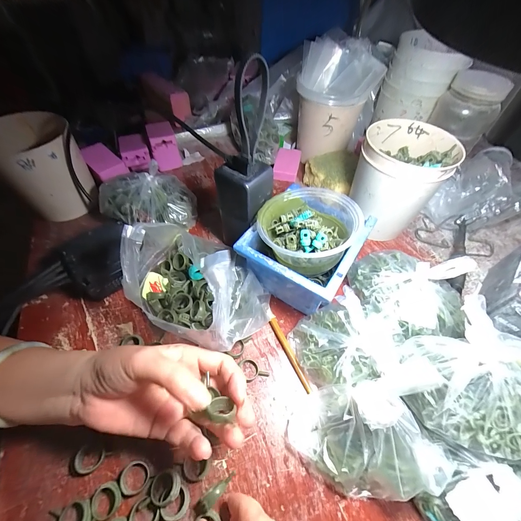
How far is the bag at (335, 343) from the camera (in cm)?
27.8
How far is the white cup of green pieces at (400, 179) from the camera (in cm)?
37.4
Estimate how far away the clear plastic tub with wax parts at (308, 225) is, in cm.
30.7
